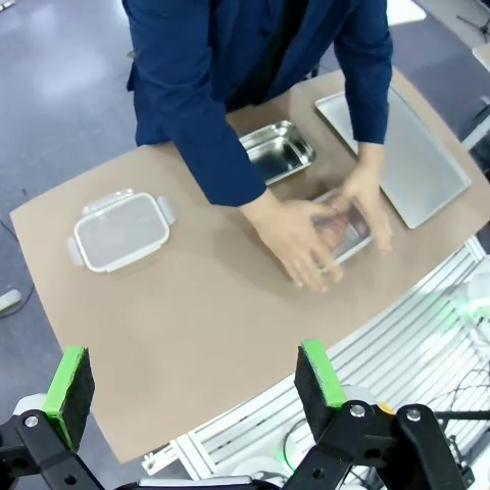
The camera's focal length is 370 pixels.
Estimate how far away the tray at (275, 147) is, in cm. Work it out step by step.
Physical size ≈ 12.5 cm
Edge pixels: (267, 126), (291, 174)
Size in pixels = sqrt((291 - 267)^2 + (174 - 126)^2) = 54 px
Distance from the camera = focal length * physical size / size in pixels = 370 * 12.5 / 54 = 85.6 cm
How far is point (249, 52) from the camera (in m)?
0.59
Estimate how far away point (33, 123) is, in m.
1.96
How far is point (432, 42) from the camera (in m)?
2.33
